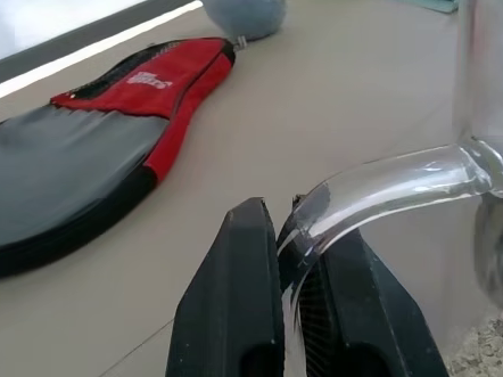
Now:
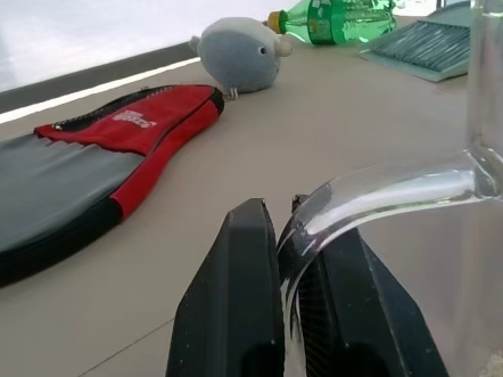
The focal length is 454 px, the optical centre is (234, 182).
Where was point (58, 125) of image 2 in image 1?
[73, 93]
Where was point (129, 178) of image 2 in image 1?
[157, 144]
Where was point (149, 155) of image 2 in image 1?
[172, 118]
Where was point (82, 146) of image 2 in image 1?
[103, 113]
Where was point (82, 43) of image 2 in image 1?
[75, 0]
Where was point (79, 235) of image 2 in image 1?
[121, 204]
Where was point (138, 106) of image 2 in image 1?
[150, 66]
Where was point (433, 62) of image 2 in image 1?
out of view
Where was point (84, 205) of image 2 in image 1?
[121, 175]
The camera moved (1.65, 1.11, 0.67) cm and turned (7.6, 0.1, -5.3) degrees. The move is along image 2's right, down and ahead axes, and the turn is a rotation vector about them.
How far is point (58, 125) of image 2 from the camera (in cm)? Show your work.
Same point in image 1: (73, 93)
Lens distortion: small
Corrected for the turn = (73, 93) rotated by (-7.6, -0.1, 5.3) degrees = (81, 140)
Shift in x = 81 - 58 = 23 px
Pixels from centre = 81 - 234 = -153 px
Depth = (focal length * move right - pixels from centre * move ahead) / shift = (454 * 1.65 - (-153) * 0.67) / 23 = (749.1 - (-102.51)) / 23 = 851.61 / 23 = 37.0 cm
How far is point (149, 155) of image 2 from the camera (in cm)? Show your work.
Same point in image 1: (172, 118)
Lens distortion: small
Corrected for the turn = (172, 118) rotated by (-7.6, -0.1, 5.3) degrees = (175, 173)
Shift in x = 175 - 149 = 26 px
Pixels from centre = 175 - 234 = -59 px
Depth = (focal length * move right - pixels from centre * move ahead) / shift = (454 * 1.65 - (-59) * 0.67) / 26 = (749.1 - (-39.53)) / 26 = 788.63 / 26 = 30.3 cm
